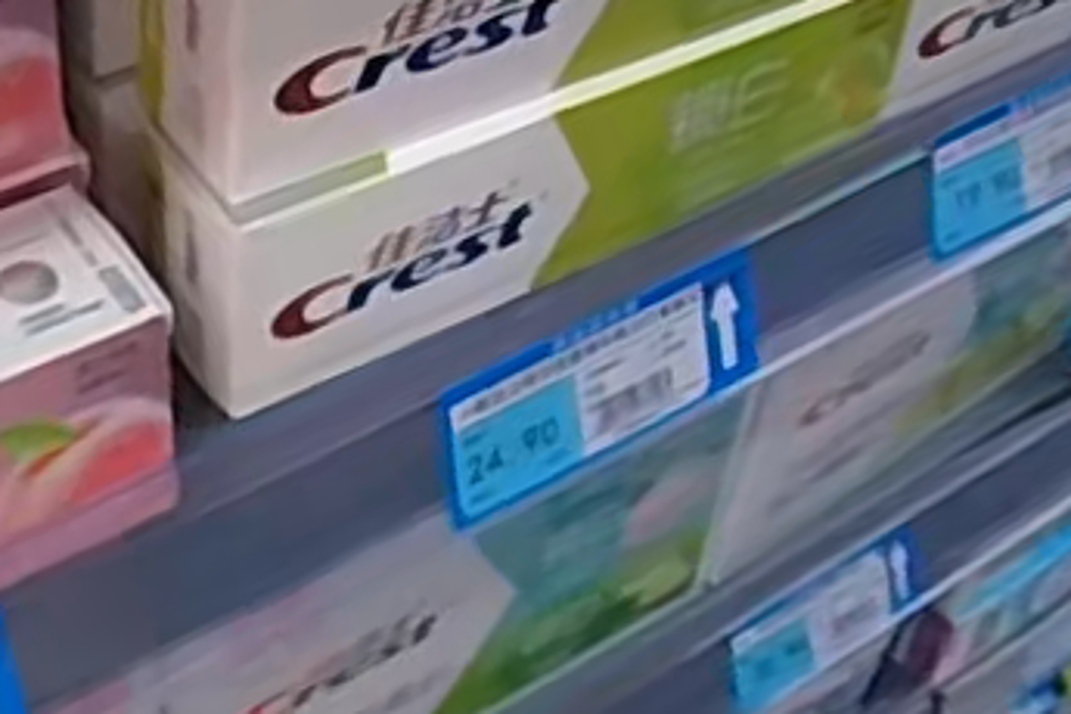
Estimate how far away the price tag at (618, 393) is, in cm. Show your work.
Opposite edges: (446, 469), (756, 298)
Actual span ≈ 8.7 cm
Span in the image = √((756 - 446)² + (469 - 298)²) = 354 px
Focal length ≈ 1750 px
Distance from the camera = focal length · actual span / span in the image = 1750 · 8.7 / 354 = 43.0 cm
